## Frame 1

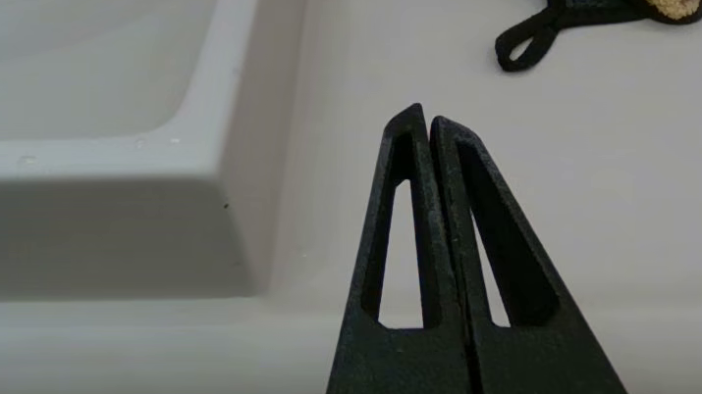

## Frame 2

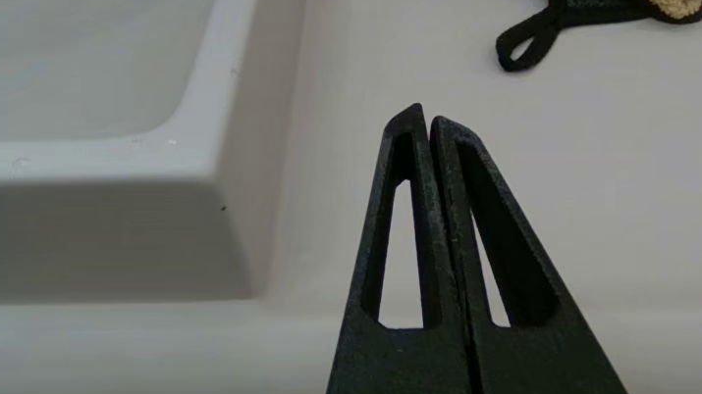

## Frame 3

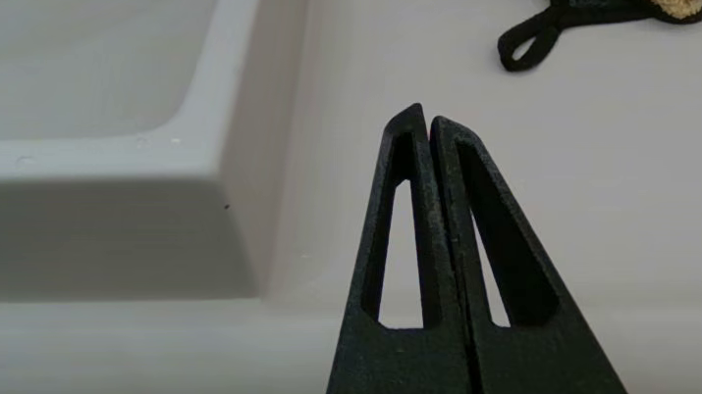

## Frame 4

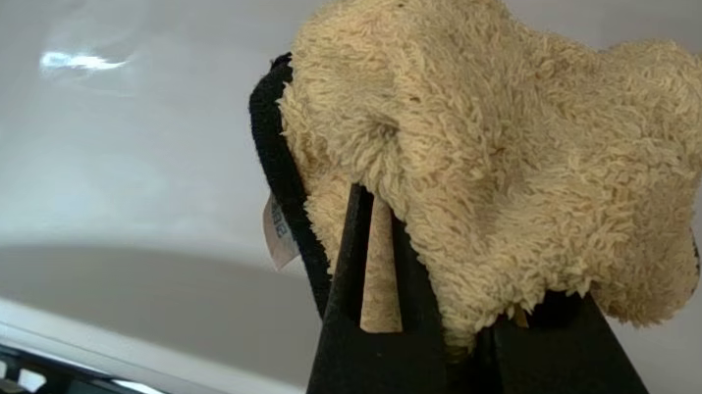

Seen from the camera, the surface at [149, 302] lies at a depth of 18 inches.
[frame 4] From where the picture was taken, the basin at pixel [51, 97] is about 21 inches away.
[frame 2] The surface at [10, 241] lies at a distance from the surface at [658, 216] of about 8 inches.
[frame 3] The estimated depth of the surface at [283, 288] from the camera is 9 inches.
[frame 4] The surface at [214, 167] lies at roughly 20 inches from the camera.
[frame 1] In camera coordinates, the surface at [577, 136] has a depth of 10 inches.
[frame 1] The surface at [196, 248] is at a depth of 8 inches.
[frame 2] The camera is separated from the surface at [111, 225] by 7 inches.
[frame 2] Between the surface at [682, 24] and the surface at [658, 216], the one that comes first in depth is the surface at [658, 216].
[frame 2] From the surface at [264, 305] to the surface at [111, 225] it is 2 inches.
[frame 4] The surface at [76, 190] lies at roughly 21 inches from the camera.
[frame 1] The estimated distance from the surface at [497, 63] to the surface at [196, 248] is 7 inches.
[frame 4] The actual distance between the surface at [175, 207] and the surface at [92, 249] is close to 3 inches.
